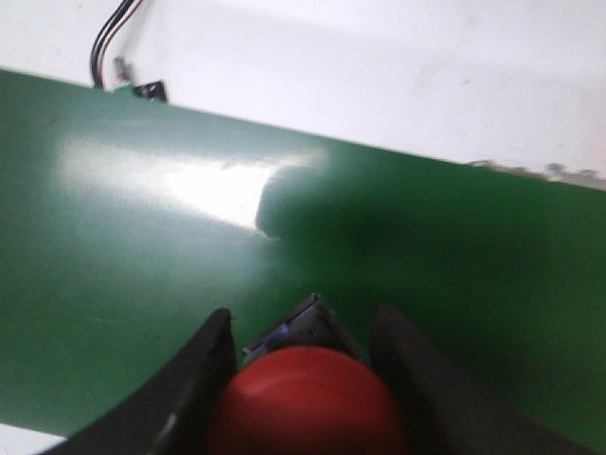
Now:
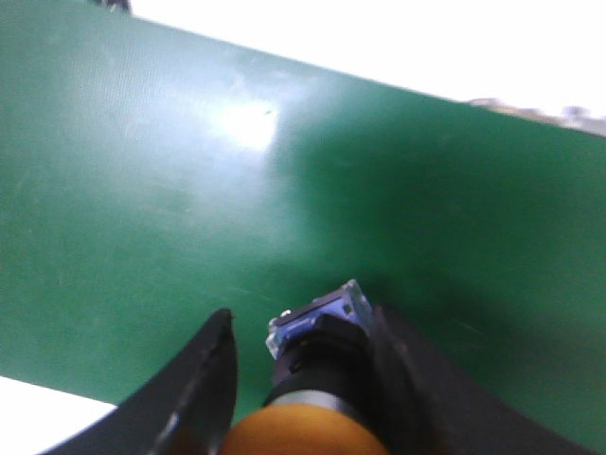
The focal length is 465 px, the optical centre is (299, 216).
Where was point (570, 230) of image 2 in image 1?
[564, 266]
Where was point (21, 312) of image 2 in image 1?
[83, 369]
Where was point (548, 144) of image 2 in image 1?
[538, 195]
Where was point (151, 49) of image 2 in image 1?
[203, 133]
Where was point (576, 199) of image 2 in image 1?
[566, 240]
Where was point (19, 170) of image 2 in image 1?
[86, 239]
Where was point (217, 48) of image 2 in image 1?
[259, 130]
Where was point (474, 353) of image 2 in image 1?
[495, 380]
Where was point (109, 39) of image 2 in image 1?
[167, 126]
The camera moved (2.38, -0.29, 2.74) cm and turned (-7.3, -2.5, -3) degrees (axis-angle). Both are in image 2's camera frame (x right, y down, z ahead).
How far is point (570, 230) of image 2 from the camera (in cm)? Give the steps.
In image 1: (564, 266)
Lens distortion: small
Without the rotation = (564, 266) rotated by (7.3, 2.5, 3) degrees = (588, 222)
Disparity in x = 588 - 570 = 18 px
Pixels from centre = 588 - 299 = 289 px
Depth = (focal length * move right - pixels from centre * move ahead) / disparity = (465 * 2.38 - 289 * 2.74) / 18 = (1106.7 - 791.86) / 18 = 314.84 / 18 = 17.5 cm
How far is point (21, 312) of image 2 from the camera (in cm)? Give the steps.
In image 1: (83, 369)
Lens distortion: small
Without the rotation = (83, 369) rotated by (7.3, 2.5, 3) degrees = (108, 293)
Disparity in x = 108 - 21 = 87 px
Pixels from centre = 108 - 299 = -191 px
Depth = (focal length * move right - pixels from centre * move ahead) / disparity = (465 * 2.38 - (-191) * 2.74) / 87 = (1106.7 - (-523.34)) / 87 = 1630.04 / 87 = 18.7 cm
